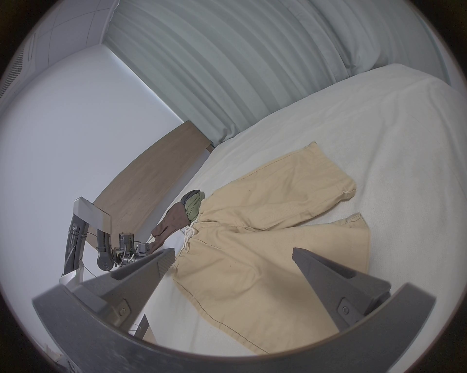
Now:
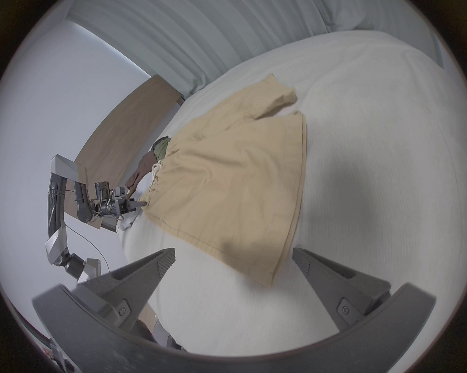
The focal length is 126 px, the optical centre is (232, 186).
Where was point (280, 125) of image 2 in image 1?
[343, 237]
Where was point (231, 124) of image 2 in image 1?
[285, 218]
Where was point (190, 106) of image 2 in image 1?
[221, 158]
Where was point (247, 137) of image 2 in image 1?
[307, 245]
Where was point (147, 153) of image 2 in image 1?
[177, 204]
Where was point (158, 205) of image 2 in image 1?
[192, 281]
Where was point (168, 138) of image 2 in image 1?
[200, 193]
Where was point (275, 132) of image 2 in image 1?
[338, 245]
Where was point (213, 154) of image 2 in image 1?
[267, 257]
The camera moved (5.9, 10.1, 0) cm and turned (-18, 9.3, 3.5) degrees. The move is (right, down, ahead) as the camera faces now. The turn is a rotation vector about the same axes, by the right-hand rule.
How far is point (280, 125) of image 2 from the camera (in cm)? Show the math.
In image 1: (343, 237)
Lens distortion: too large to triangulate
Depth ≈ 16.4 cm
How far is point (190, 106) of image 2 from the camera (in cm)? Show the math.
In image 1: (221, 158)
Lens distortion: too large to triangulate
Depth ≈ 78.4 cm
